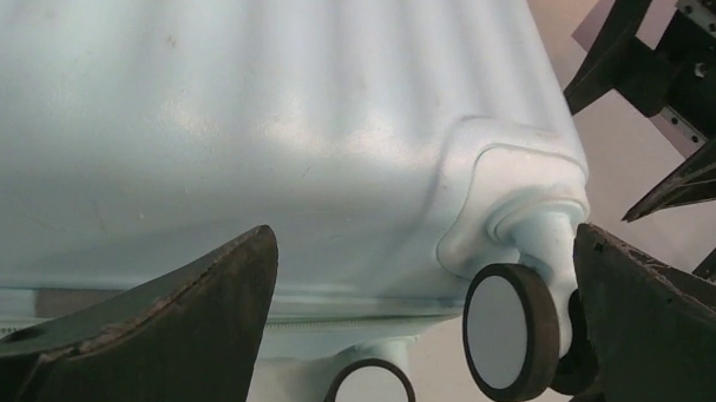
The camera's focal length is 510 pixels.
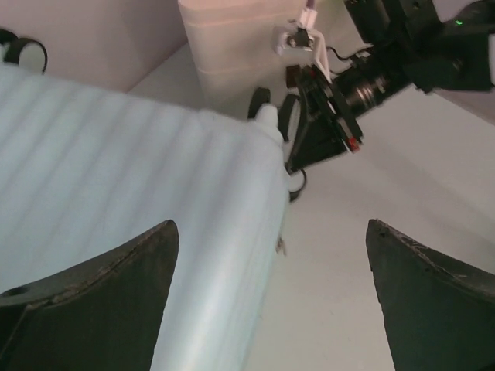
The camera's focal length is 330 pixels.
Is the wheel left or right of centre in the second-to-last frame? right
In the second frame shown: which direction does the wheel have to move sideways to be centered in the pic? right
